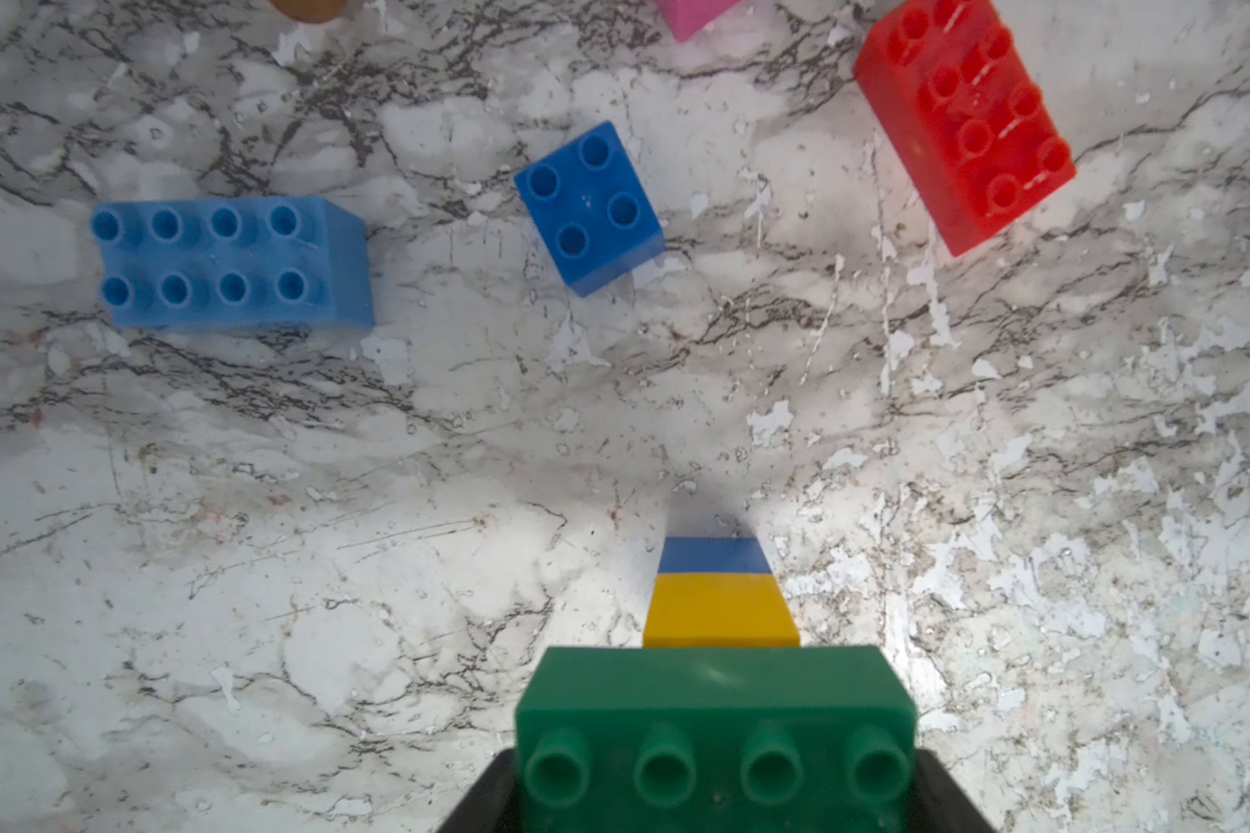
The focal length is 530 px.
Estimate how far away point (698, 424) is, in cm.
17.8
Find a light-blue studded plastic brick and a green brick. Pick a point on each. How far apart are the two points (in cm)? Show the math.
Light-blue studded plastic brick: at (213, 262), depth ≈ 15.3 cm
Green brick: at (719, 767), depth ≈ 8.2 cm
Difference in the image plane ≈ 17.5 cm
Depth difference = 15.3 − 8.2 = 7.1 cm
Distance = √(difference in the image plane² + depth difference²) = √(17.5² + 7.1²) = 18.9 cm
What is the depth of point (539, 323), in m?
0.173
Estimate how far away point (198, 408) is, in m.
0.175
